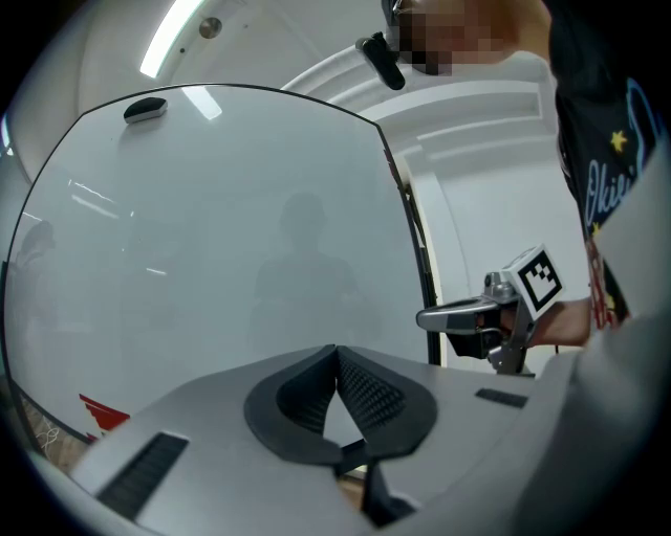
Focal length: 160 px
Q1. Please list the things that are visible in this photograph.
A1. A glossy white board with a black object on it, a gripper with black jaws, a second gripper-like device with a black-and-white marker, a person in a dark printed shirt, and a ceiling light are visible.

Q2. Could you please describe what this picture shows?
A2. The picture is a wide-angle view past the black jaws of a gripper toward a glossy white board, with a person in a dark printed shirt at the right beside a metallic device bearing a black-and-white marker.

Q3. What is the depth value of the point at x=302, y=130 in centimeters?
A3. 31.0 cm

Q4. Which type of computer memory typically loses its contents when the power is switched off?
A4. Random-access memory (RAM).

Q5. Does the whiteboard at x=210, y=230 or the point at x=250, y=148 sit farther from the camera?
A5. the point at x=250, y=148

